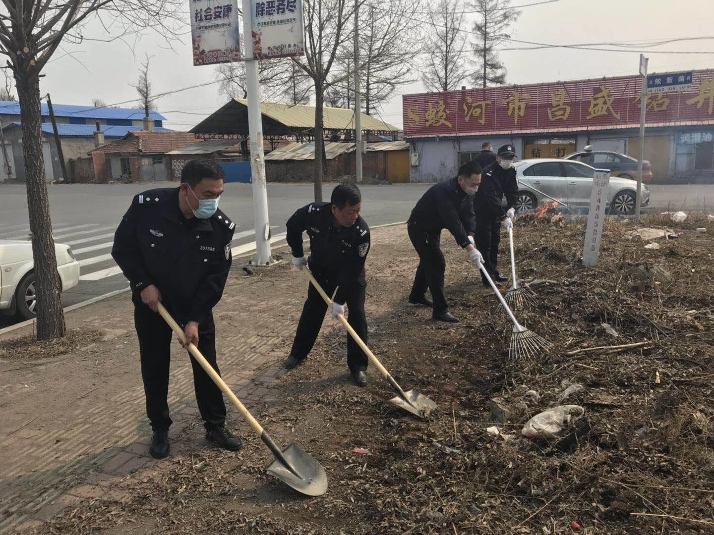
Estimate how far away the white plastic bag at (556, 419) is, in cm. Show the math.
Opposite edges: (523, 435), (583, 408)
Actual size ≈ 39.6 cm
Apparent size = √((583 - 523)² + (435 - 408)²) = 66 px
Focal length ≈ 540 px
Depth = focal length × actual size / apparent size = 540 × 39.6 / 66 = 324.0 cm
